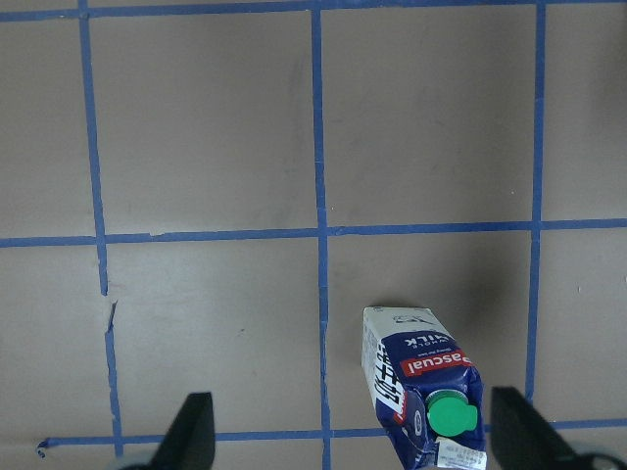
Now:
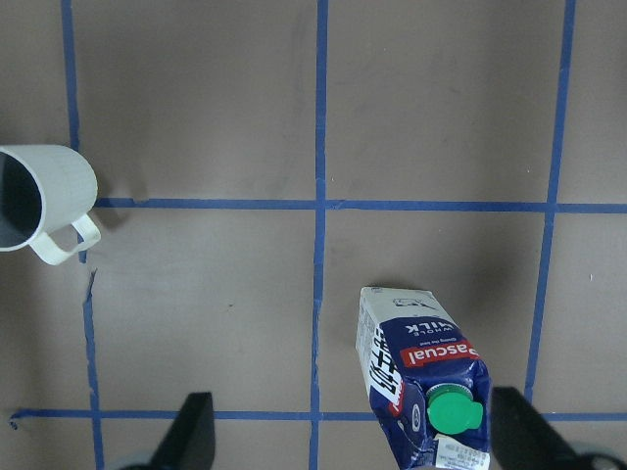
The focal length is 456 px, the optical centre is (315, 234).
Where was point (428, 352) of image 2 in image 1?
[426, 361]
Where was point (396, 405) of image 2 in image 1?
[400, 414]
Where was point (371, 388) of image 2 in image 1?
[377, 400]
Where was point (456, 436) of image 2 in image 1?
[454, 438]
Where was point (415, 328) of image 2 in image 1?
[414, 341]
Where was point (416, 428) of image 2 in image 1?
[419, 432]
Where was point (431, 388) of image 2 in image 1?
[430, 394]
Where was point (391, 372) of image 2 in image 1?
[394, 383]
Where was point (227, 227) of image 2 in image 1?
[237, 256]
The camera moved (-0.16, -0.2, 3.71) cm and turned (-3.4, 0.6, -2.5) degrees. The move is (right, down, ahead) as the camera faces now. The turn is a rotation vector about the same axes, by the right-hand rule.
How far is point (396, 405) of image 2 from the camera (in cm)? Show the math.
In image 1: (400, 414)
Lens distortion: small
Corrected for the turn = (400, 414) rotated by (3.4, -0.6, 2.5) degrees = (386, 386)
Shift in y = 386 - 405 = -19 px
Pixels from centre = 386 - 234 = 152 px
Depth = (focal length * move down - pixels from centre * move ahead) / shift = (456 * (-0.2) - 152 * 3.71) / (-19) = (-91.2 - 563.92) / (-19) = -655.12 / (-19) = 34.5 cm
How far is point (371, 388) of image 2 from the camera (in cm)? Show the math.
In image 1: (377, 400)
Lens distortion: small
Corrected for the turn = (377, 400) rotated by (3.4, -0.6, 2.5) degrees = (364, 372)
Shift in y = 372 - 388 = -16 px
Pixels from centre = 372 - 234 = 138 px
Depth = (focal length * move down - pixels from centre * move ahead) / shift = (456 * (-0.2) - 138 * 3.71) / (-16) = (-91.2 - 511.98) / (-16) = -603.18 / (-16) = 37.7 cm
